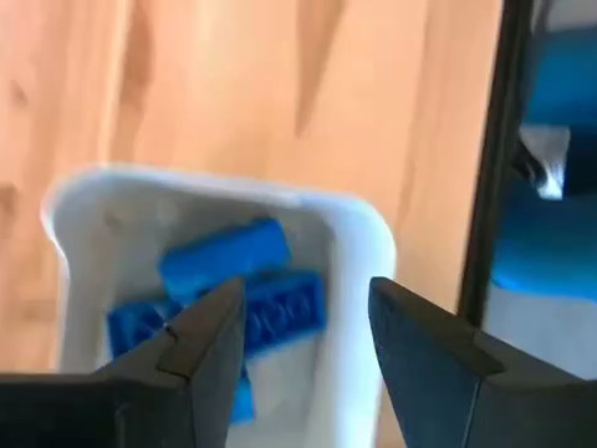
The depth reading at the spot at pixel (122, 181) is 164 millimeters.
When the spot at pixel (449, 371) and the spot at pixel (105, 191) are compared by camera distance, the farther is the spot at pixel (105, 191).
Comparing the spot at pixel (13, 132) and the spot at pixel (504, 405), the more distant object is the spot at pixel (13, 132).
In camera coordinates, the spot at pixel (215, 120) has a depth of 241 millimeters.
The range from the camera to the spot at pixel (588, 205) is 558 millimeters.
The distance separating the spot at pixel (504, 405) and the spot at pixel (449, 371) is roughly 13 millimeters.
